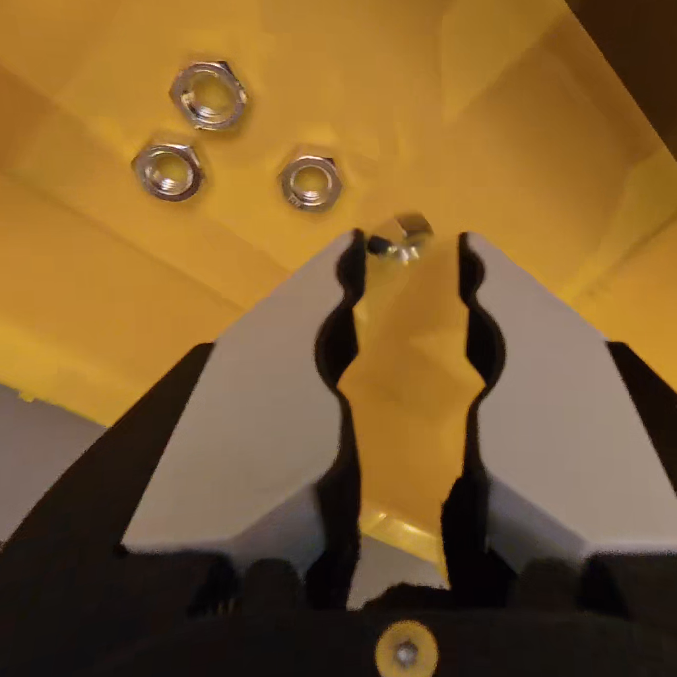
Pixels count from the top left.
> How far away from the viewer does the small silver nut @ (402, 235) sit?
16.1 cm
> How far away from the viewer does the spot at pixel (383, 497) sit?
17.0 cm
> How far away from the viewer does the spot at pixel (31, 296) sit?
13.2 cm
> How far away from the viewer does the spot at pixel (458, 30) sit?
12.9 cm
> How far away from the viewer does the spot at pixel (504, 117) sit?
14.3 cm
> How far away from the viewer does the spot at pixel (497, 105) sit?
14.1 cm
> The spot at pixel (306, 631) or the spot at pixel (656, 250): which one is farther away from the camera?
The spot at pixel (656, 250)
